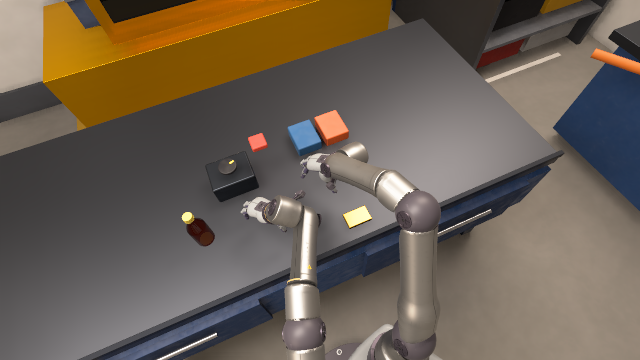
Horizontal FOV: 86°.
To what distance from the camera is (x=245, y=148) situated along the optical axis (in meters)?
1.415

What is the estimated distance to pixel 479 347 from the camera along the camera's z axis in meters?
1.747

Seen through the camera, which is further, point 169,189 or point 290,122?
point 290,122

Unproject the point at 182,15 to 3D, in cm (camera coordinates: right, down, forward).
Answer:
(-82.2, -98.4, 204.9)

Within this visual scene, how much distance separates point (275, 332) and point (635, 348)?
1817mm

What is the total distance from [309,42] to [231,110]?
1.120 meters

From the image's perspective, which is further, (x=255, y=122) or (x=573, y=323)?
(x=573, y=323)

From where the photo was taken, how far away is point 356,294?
6.278ft

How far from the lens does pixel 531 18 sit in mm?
2575

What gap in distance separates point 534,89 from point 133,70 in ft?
9.283

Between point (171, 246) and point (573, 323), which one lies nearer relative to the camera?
point (171, 246)

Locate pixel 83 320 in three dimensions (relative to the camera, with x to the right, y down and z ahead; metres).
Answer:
(-0.752, 0.447, 1.090)

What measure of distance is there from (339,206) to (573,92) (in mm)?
2422

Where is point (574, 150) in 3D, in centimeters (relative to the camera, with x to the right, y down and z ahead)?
(173.5, -20.1, 233.6)

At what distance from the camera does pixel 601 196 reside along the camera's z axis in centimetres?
214.9

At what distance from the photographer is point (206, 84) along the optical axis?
2.318 metres

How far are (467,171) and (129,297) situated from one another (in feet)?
4.164

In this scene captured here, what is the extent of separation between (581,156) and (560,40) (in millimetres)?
1231

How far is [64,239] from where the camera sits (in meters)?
1.241

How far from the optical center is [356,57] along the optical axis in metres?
1.672

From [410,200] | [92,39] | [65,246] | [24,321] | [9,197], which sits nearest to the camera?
[410,200]

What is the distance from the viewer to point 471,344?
69.14 inches

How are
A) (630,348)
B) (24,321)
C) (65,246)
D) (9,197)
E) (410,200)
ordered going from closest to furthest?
(410,200), (24,321), (65,246), (9,197), (630,348)
